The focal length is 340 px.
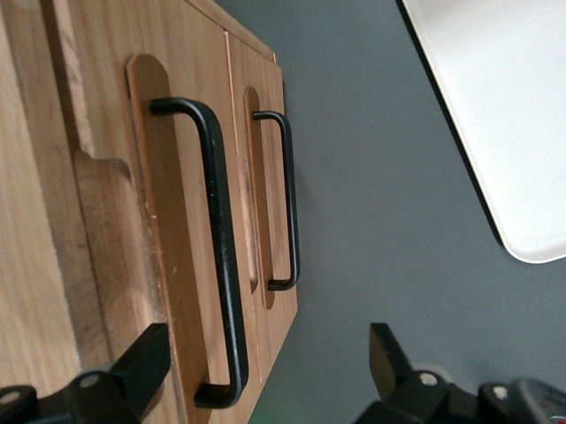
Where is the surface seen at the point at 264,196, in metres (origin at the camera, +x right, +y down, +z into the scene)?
(-0.021, -0.015, 0.326)

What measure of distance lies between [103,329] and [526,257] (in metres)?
0.429

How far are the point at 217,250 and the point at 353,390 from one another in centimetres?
41.9

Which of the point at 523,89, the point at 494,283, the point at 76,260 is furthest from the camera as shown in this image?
the point at 494,283

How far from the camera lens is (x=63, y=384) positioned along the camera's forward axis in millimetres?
136

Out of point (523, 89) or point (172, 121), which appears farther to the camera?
point (523, 89)

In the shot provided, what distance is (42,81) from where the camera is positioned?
0.119 m

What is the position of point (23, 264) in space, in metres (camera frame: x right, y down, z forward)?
(-0.099, 0.020, 0.127)

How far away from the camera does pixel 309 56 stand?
40.2cm

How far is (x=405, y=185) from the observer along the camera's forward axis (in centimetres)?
40.7

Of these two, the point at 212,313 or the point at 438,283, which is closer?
the point at 212,313

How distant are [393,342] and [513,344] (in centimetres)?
39.8

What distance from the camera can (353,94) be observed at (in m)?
0.400

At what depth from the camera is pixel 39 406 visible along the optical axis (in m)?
0.094

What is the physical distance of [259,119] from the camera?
307 millimetres

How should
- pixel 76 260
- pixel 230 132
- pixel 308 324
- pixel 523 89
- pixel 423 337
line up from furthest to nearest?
1. pixel 308 324
2. pixel 423 337
3. pixel 523 89
4. pixel 230 132
5. pixel 76 260

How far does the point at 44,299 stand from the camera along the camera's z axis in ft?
0.420

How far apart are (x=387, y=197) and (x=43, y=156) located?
36.3cm

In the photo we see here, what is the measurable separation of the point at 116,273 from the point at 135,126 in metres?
0.067

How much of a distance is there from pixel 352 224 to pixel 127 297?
320 millimetres

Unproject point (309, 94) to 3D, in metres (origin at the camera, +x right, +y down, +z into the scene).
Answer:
(0.028, -0.143, 0.413)

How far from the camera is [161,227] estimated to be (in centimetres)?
16.6

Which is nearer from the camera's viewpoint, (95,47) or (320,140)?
(95,47)
